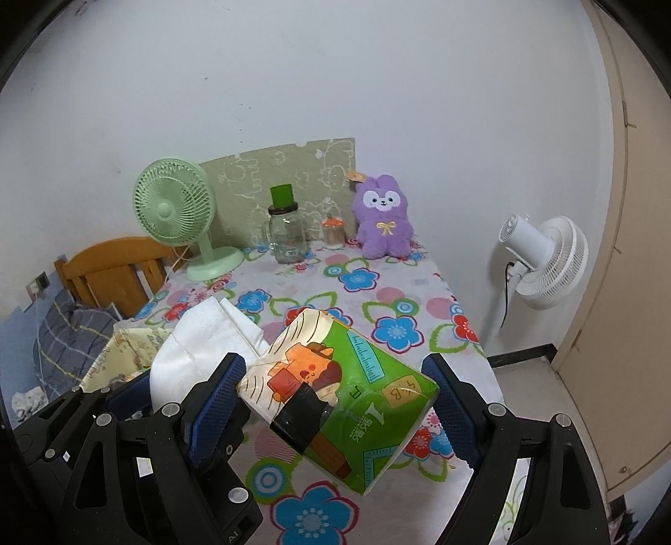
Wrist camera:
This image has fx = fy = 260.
The purple plush rabbit width? Use cm.
Answer:
around 12.0cm
The colourful printed tissue pack and the white floor fan: which is further from the camera?
Answer:
the white floor fan
distance camera the purple plush rabbit
Use cm.
Answer:
around 58.1cm
